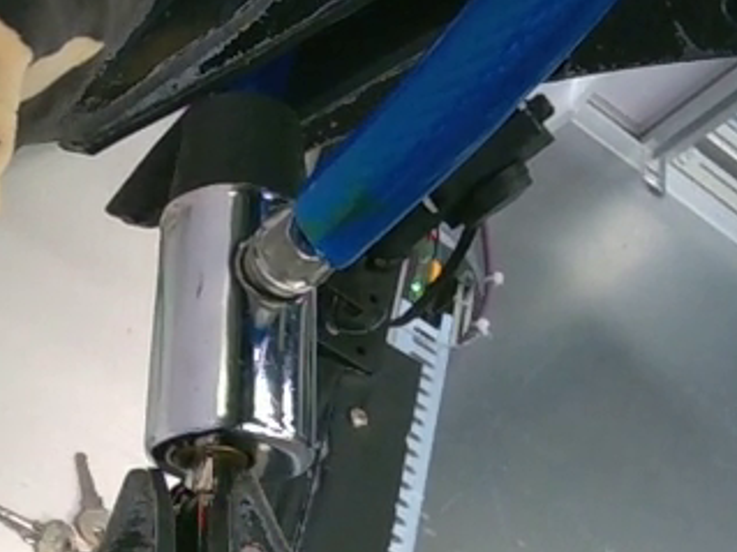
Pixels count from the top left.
Out of the surface at (x=283, y=319) and the surface at (x=340, y=389), which is closer in?
The surface at (x=283, y=319).
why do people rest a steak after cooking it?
resting lets the juices settle back into the meat so fewer run out when you cut it.
Camera distance of the key seen at (x=211, y=467)?
0.131 metres.
How distant is the lock seen at (x=227, y=317) from the key seen at (x=211, y=467)?
0.021 metres.
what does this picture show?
a close-up of a chrome lock with a blue cable attached, with dark gripper fingers just below it and some wiring behind.
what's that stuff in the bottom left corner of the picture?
it looks like a few metal keys lying on a pale surface.
Checking: how far is the lock seen at (x=227, y=317) from my camera right now?
0.137 metres.
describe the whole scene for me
a shiny chrome cylinder with a black cap sits upright, with a thick blue tube joined to its side. black gripper fingers reach in from the bottom, and some keys lie nearby on a pale surface. behind it there's a black rail, a light slotted strip, some wiring and a grey metallic surface.
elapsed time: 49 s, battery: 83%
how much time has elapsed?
49 seconds have elapsed.
